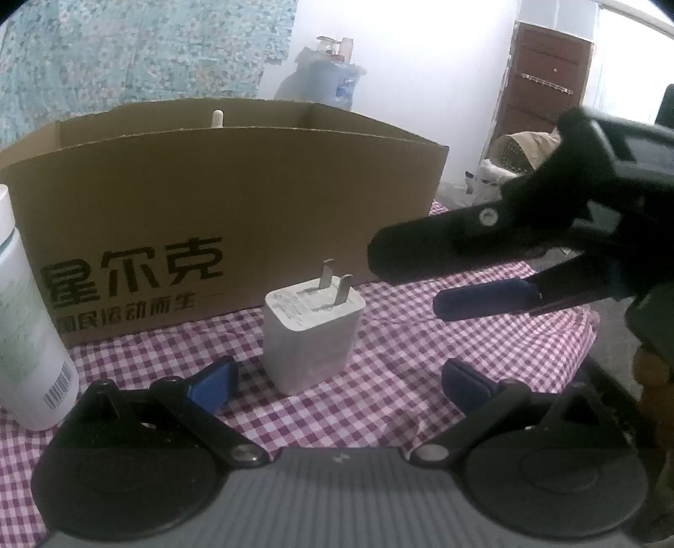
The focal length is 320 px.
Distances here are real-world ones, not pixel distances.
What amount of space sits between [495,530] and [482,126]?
122.67 inches

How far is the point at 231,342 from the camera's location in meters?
0.173

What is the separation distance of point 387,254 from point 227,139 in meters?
0.096

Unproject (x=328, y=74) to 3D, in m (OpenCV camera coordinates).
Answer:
(-0.057, -0.995, 1.236)

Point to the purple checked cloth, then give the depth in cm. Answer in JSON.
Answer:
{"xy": [392, 380], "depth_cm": 17.6}

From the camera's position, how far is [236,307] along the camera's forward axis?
19.3 cm

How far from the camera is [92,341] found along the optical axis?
0.143m

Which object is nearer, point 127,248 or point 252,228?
point 127,248

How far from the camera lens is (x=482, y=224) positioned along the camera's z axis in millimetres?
81

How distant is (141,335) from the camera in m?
0.159

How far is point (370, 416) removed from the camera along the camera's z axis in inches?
6.00

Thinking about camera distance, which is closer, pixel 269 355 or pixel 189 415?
pixel 189 415

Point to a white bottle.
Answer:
(25, 329)

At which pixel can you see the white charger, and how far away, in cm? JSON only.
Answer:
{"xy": [310, 333], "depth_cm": 13.2}

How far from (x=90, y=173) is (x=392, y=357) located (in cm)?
19.4

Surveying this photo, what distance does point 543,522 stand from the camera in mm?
34

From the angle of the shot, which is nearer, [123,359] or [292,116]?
[123,359]

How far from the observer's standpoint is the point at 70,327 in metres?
0.130

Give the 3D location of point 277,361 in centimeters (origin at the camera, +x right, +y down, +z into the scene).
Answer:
(-3.0, 3.5, 14.5)

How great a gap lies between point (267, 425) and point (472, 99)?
283.6 cm

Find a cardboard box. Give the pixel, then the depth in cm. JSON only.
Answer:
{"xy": [228, 202], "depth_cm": 15.2}
